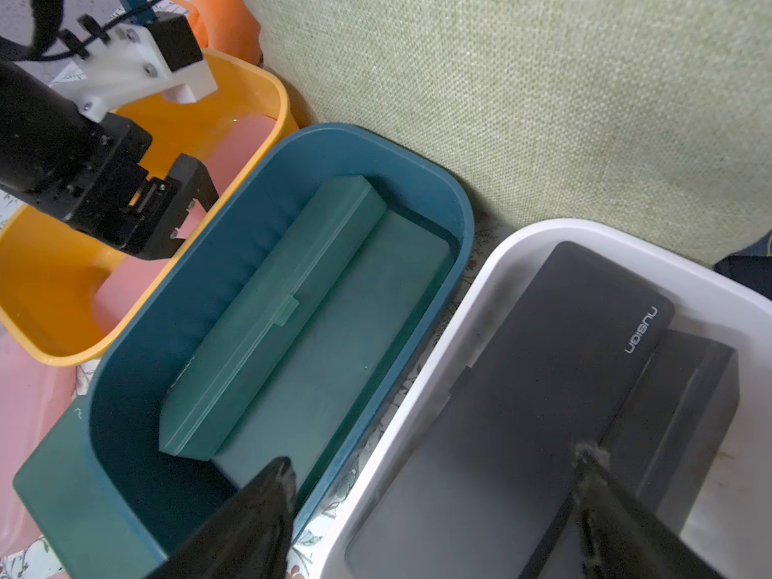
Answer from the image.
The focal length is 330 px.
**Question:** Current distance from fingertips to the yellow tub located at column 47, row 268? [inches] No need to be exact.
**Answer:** Approx. 15in

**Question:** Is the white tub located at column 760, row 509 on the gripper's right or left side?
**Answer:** Right

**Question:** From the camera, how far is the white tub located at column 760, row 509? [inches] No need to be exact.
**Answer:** Approx. 6in

